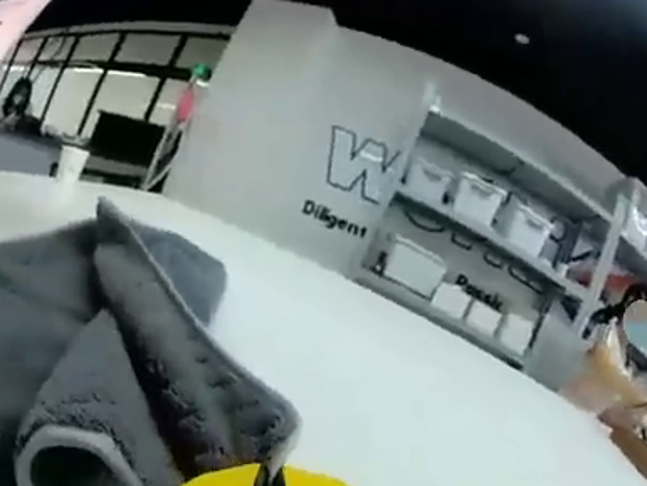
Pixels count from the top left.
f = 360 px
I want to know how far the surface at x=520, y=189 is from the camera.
The surface at x=520, y=189 sits 8.3 feet from the camera.
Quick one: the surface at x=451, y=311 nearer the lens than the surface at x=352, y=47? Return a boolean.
True
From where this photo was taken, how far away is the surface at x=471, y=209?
Judging by eye, the surface at x=471, y=209 is 6.6 feet from the camera.
